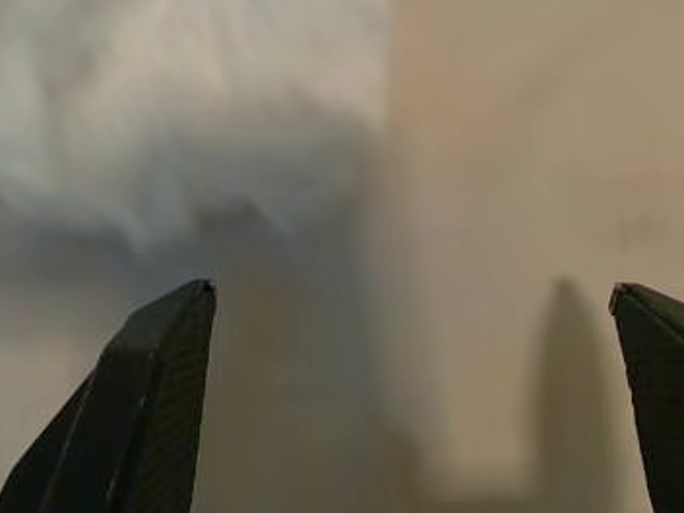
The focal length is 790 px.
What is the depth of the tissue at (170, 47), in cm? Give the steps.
True span ≈ 6.2 cm
Edges: (2, 35), (389, 63)
Span in pixels = sqrt((389 - 2)^2 + (63 - 35)^2) = 388 px
Depth = focal length * true span / span in pixels = 790 * 6.2 / 388 = 12.6 cm
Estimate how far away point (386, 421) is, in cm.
11.9
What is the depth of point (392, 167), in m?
0.127
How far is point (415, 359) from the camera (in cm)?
12.1
